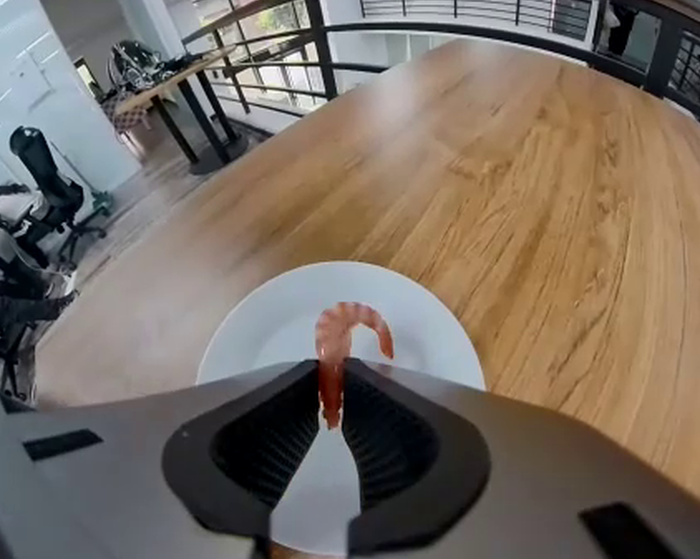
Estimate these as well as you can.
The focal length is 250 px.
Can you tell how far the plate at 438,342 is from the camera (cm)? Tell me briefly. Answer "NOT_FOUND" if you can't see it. The distance from the camera to the plate at 438,342 is 12.9 centimetres.
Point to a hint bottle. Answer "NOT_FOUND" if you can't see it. NOT_FOUND
